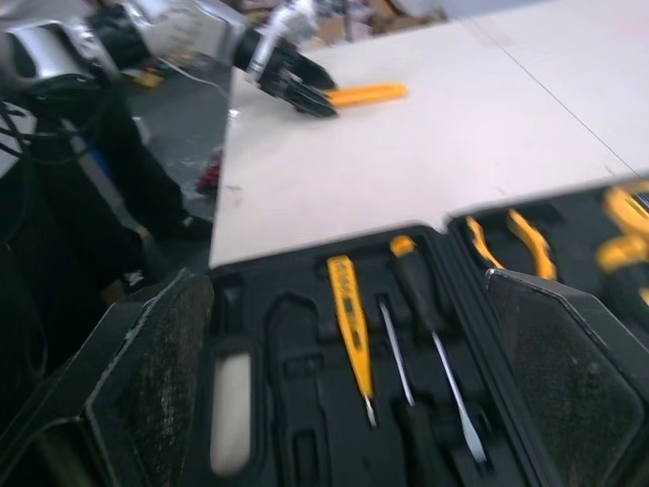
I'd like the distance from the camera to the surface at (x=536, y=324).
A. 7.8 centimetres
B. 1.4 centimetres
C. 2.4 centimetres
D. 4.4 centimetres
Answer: A
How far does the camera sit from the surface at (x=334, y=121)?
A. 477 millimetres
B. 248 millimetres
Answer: A
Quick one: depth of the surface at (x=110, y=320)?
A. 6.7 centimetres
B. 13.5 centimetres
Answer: A
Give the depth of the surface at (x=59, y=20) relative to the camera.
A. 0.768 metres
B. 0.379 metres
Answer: B
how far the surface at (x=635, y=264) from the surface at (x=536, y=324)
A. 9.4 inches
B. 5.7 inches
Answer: A
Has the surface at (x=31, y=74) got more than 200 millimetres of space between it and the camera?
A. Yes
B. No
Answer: A
